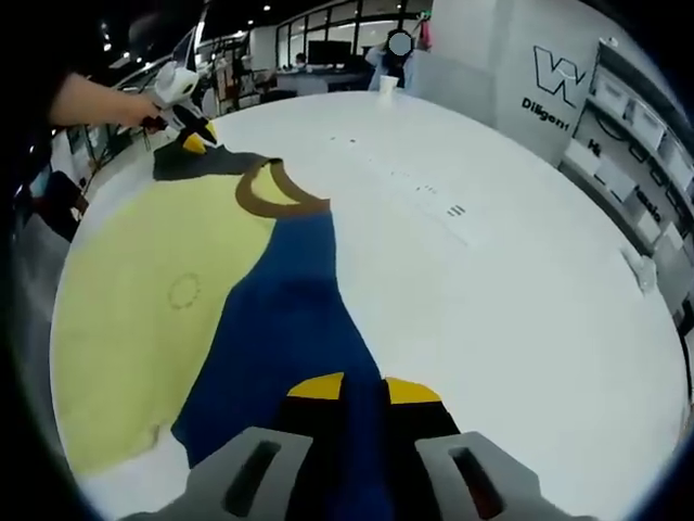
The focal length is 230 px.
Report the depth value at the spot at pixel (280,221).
around 0.187m
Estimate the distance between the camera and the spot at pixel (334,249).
around 0.172m
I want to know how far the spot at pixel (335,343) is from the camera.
around 0.130m
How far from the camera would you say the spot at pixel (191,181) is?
around 0.232m
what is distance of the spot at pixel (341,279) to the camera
around 0.161m
